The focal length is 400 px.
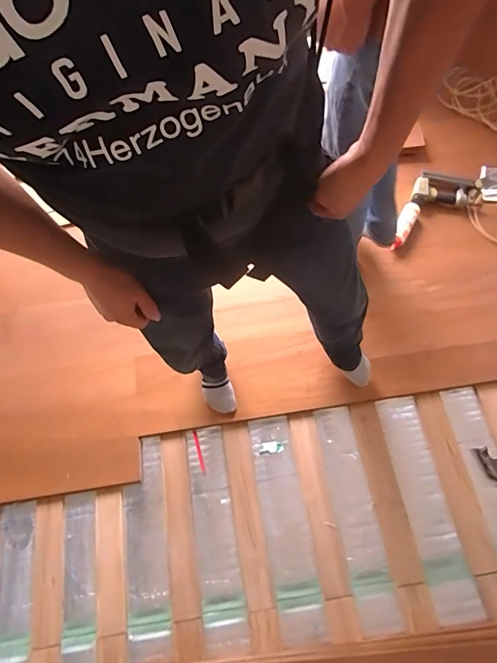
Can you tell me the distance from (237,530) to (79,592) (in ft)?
1.614

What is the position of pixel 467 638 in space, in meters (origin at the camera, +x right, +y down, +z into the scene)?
(0.612, 0.858, 1.118)

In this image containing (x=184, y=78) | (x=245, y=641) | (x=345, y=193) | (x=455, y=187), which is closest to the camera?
(x=184, y=78)

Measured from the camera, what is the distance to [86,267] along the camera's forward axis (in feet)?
1.844

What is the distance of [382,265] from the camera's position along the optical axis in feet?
5.049

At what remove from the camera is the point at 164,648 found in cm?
110.2

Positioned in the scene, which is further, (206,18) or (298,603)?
(298,603)

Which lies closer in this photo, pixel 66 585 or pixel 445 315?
pixel 66 585

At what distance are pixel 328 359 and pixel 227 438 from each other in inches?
17.22

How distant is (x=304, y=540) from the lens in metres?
1.215

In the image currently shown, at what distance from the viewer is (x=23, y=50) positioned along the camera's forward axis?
0.637ft

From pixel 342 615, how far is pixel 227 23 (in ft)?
4.444

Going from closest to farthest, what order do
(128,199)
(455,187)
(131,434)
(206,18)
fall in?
(206,18) < (128,199) < (131,434) < (455,187)

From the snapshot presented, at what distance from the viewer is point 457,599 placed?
113.7 cm

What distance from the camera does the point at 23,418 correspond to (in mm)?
1395

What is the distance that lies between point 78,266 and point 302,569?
3.572ft

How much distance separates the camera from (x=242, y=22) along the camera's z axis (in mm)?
206

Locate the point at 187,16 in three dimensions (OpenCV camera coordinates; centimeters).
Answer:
(-3.0, -15.6, 19.8)

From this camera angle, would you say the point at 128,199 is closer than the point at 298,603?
Yes

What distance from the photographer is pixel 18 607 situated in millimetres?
1183

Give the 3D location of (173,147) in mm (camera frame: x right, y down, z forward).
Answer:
(-55, -134, 291)

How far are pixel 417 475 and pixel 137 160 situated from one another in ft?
4.268

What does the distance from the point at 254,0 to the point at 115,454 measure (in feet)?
4.396
